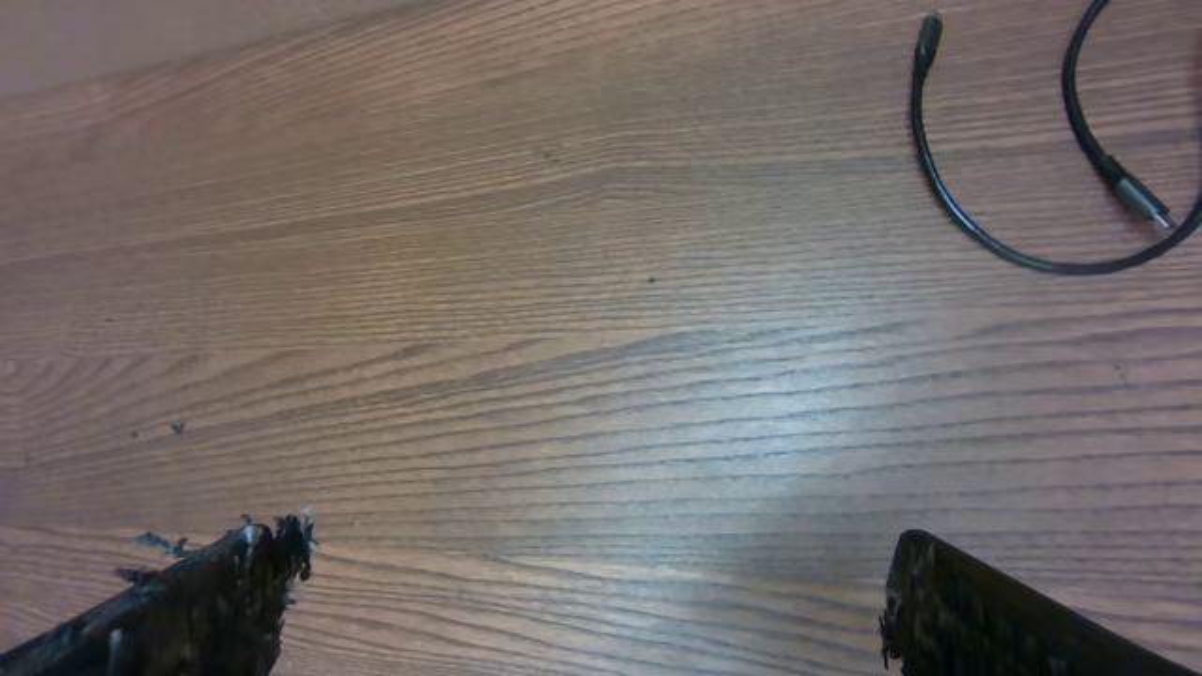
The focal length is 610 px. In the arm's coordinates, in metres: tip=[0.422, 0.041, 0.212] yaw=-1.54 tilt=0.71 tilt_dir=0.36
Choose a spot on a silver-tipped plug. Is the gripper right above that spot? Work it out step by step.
Silver-tipped plug: at (1137, 194)
Going straight down, the gripper lands at: (718, 508)
Gap right in the picture ≈ 0.191 m
Gap up in the picture ≈ 0.138 m
Picture right, in the arm's axes = (cos(yaw), sin(yaw)) = (cos(-1.54), sin(-1.54)) = (0.031, -1.000)
Picture up, in the arm's axes = (-sin(yaw), cos(yaw)) = (1.000, 0.031)
Move = gap right * picture right + gap up * picture up = 0.191 * (0.031, -1.000) + 0.138 * (1.000, 0.031) = (0.144, -0.187) m
Goal = tip + move = (0.422, 0.041) + (0.144, -0.187) = (0.566, -0.146) m
Length of the move = sqrt(0.144^2 + (-0.187)^2) = 0.236 m
Lined up (within 0.02 m)? 0.236 >= 0.02, so no
